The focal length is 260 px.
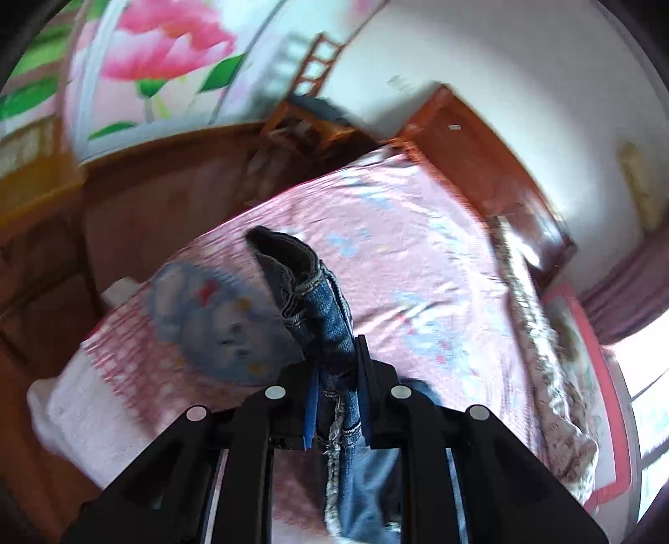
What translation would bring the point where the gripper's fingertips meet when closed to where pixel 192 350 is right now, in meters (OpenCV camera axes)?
(-0.125, 0.028, 0.065)

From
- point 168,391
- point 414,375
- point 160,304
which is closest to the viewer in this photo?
point 168,391

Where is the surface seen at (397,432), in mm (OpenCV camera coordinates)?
(17, 43, 62)

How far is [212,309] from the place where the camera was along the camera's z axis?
23.1cm

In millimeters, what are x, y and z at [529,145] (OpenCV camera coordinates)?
(1505, -1038, 1358)

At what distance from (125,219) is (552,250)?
287.3cm

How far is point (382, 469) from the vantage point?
0.744 ft

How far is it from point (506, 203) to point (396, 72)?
130.3cm

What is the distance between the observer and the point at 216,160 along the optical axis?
3.976 ft

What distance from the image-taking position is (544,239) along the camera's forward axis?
165.0 centimetres

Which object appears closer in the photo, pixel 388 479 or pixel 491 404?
pixel 388 479

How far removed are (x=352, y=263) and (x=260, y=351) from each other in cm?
23.9

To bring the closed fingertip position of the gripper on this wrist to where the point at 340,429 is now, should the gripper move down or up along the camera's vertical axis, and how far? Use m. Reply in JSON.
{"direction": "down", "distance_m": 0.035}

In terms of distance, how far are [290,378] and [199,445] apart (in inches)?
1.59

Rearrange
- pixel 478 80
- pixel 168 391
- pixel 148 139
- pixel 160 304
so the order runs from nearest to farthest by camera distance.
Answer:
pixel 168 391, pixel 160 304, pixel 148 139, pixel 478 80

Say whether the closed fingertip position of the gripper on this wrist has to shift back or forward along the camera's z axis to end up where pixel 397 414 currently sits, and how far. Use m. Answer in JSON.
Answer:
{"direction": "back", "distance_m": 0.062}

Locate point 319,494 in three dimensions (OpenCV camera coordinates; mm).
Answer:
(-15, 205, 182)

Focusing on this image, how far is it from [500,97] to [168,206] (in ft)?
7.280

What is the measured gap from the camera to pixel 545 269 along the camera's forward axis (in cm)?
176.6

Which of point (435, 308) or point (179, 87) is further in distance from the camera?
point (179, 87)

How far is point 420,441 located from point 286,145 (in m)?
1.592

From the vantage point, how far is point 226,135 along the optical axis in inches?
50.61

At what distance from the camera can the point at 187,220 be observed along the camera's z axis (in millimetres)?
896

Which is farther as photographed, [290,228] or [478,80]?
[478,80]

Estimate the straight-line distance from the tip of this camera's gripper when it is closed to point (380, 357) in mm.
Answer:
230

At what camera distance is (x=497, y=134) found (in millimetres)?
1419

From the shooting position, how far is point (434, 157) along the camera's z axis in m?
1.593
